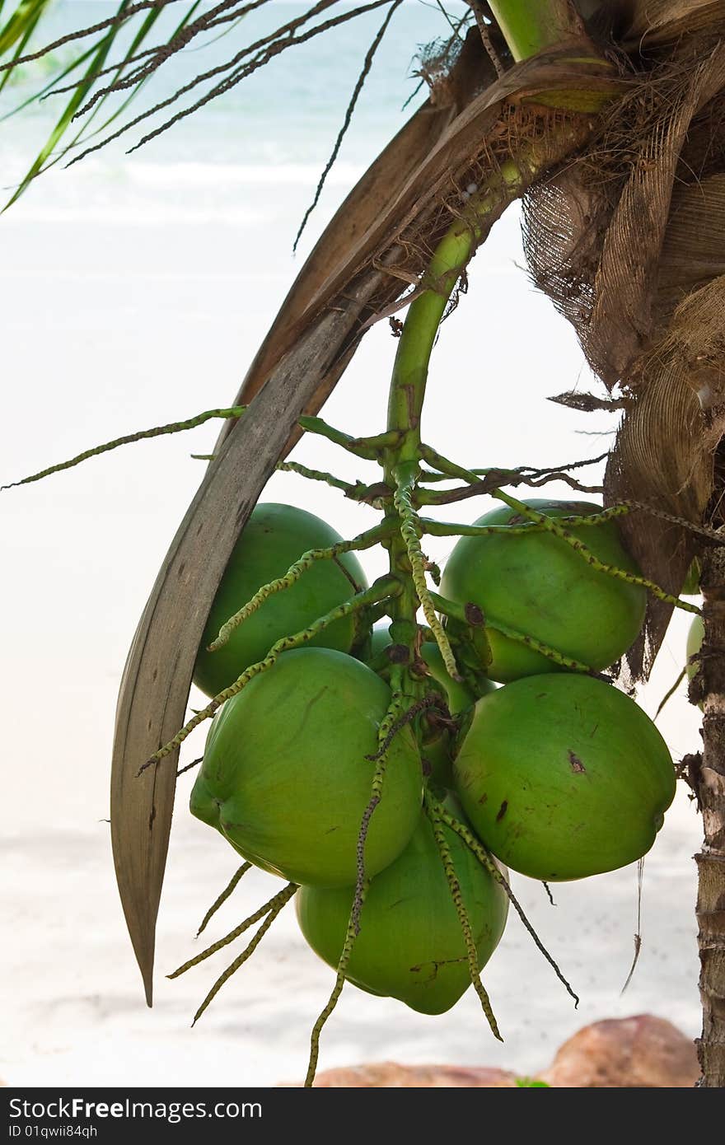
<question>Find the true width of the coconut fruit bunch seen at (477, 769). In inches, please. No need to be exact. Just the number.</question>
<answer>16</answer>
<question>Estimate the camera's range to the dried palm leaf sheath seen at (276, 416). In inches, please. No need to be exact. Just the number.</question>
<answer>64</answer>
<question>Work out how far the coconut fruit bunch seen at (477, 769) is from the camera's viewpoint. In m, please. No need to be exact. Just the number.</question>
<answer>1.57</answer>
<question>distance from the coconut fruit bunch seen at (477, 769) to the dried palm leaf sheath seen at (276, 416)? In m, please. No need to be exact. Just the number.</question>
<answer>0.37</answer>
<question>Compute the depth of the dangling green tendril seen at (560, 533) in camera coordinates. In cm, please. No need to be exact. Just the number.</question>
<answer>159</answer>
